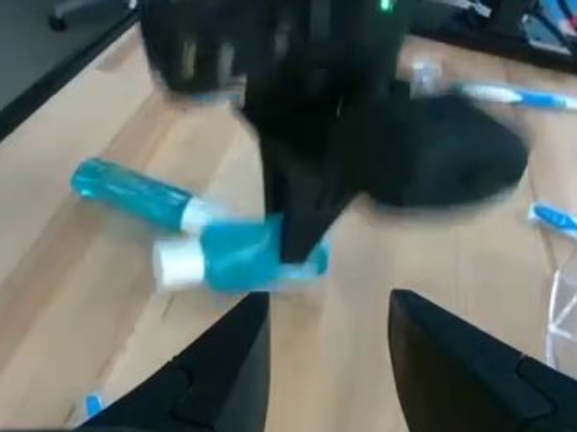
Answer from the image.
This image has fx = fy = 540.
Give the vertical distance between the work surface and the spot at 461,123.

Around 149 mm.

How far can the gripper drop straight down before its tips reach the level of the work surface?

Around 144 mm.

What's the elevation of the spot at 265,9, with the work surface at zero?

Around 158 mm.

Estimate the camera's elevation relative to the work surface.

Around 230 mm.

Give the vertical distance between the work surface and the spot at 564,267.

Around 0 mm.

